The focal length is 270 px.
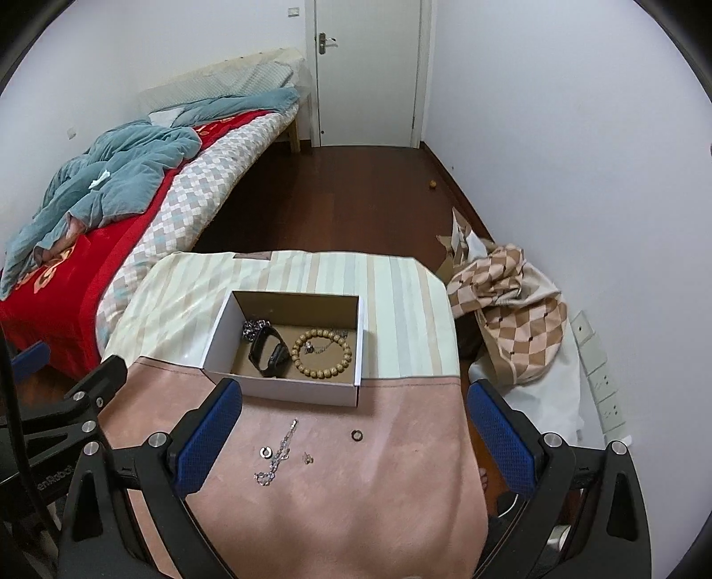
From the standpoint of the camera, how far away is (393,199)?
1507mm

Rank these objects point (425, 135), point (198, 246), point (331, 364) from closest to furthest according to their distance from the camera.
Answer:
point (331, 364)
point (198, 246)
point (425, 135)

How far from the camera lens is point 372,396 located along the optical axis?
0.330 metres

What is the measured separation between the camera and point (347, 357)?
35.7cm

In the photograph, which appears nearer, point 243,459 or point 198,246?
point 243,459

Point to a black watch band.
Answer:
[267,352]

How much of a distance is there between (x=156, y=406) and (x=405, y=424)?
34.6 centimetres

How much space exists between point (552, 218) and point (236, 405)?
0.993m

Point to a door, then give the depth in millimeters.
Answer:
[369,71], 1579 millimeters

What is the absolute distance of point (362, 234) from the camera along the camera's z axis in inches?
50.58

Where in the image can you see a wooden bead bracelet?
(321, 352)

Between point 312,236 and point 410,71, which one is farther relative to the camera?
point 410,71

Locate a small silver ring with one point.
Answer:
[265, 453]

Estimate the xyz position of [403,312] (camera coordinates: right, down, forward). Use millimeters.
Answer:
(75, 16, 409)

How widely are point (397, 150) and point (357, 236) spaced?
1322 millimetres

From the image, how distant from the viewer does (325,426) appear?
0.305m

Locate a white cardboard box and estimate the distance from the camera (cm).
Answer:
(284, 389), 28.9 cm

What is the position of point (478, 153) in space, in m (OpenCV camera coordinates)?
(0.647, -0.771, 1.166)

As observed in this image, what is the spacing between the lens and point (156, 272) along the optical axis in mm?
455

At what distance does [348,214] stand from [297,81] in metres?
1.244

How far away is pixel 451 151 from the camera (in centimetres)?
150.9

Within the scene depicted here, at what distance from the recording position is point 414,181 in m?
1.678

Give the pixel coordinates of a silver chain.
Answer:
[254, 328]
